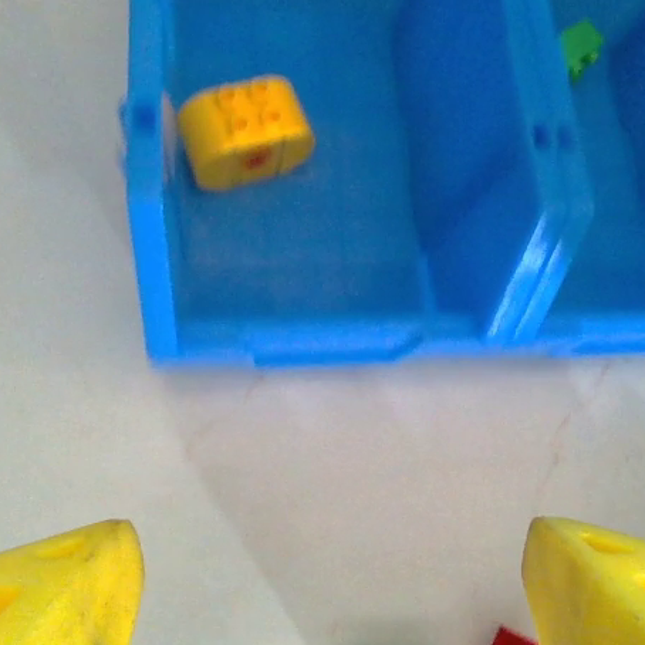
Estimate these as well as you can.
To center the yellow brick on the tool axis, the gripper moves 3.9 cm left and 4.7 cm up.
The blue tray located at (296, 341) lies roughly 14.0 cm from the fingertips.
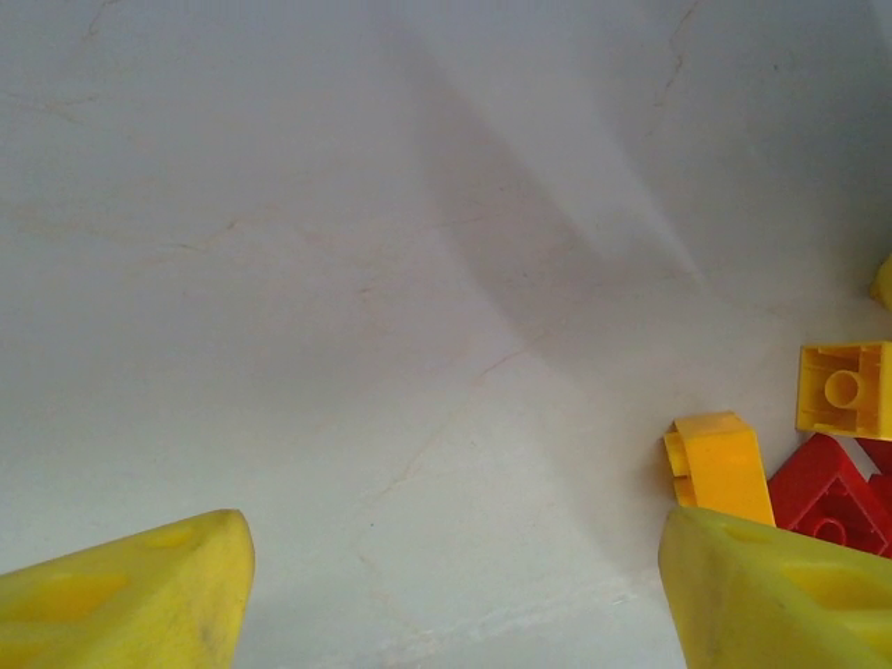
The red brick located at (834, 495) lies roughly 14.9 cm from the fingertips.
